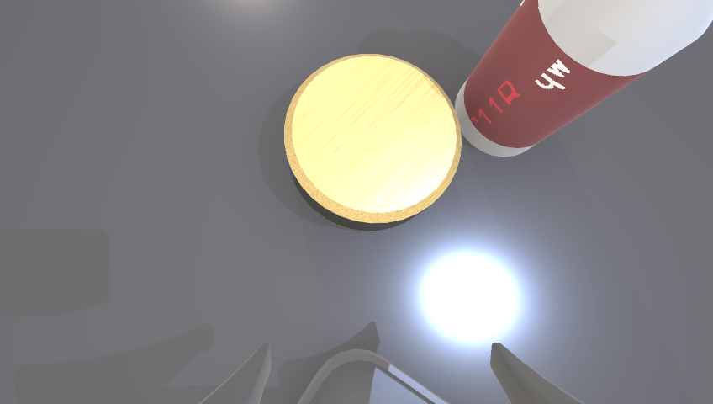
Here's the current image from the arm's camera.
[request] alignment move for the can at (371, 141)?
A) 0.001 meters to the left, 0.067 meters down
B) 0.001 meters to the left, 0.067 meters up
[reply] B
[request] Which direction and how far sideways to align the fingertips with pixel (57, 313)?
A) 0.149 meters to the left
B) 0.149 meters to the right
[reply] A
[request] Report the bottle at (567, 64)'s offset above or below the gripper's aim line in the tool frame.
A) 0.097 meters down
B) 0.097 meters up
[reply] B
[request] In the gripper's own frame, what is the left/right and up/down move toward pixel (355, 241)?
[reply] 0.008 meters to the left, 0.014 meters up
[request] In 3D, how far are the fingertips from pixel (37, 90)?
A) 0.221 meters
B) 0.110 meters
[reply] A
[request] Along the gripper's forward direction, how far do the fingertips have left to the can at (371, 141)?
A) 0.064 meters
B) 0.135 meters
[reply] A
[request] In this wrist-cam shot, is the bottle at (567, 64) on the left or the right side of the fingers?
A) right
B) left
[reply] A
